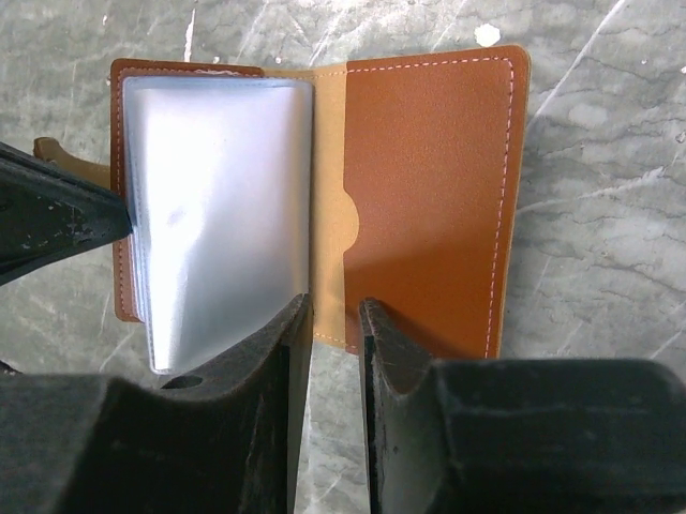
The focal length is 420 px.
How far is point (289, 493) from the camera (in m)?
0.11
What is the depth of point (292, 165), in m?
0.15
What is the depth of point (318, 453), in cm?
18.7
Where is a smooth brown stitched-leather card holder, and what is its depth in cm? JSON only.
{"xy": [418, 141], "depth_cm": 12.4}
